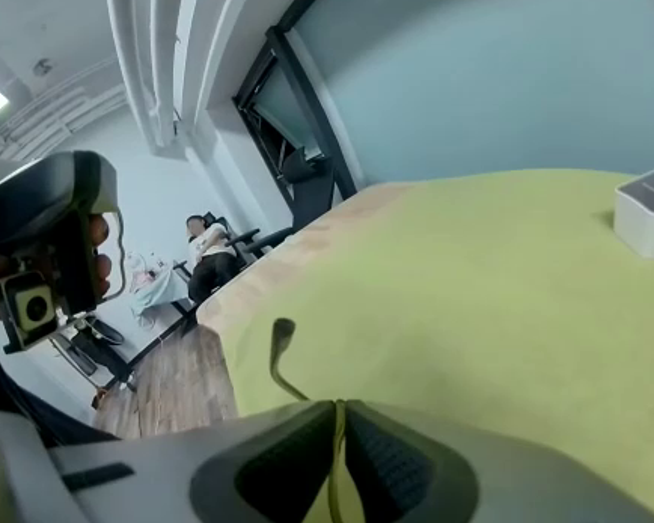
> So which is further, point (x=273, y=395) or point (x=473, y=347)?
point (x=273, y=395)
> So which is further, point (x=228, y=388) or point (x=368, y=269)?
point (x=228, y=388)
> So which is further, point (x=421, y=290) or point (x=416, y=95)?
point (x=416, y=95)
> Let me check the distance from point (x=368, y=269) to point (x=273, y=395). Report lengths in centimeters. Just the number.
24.1
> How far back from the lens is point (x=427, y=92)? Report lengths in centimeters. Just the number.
82.3
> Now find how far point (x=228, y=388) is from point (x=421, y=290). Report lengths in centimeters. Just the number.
150.9
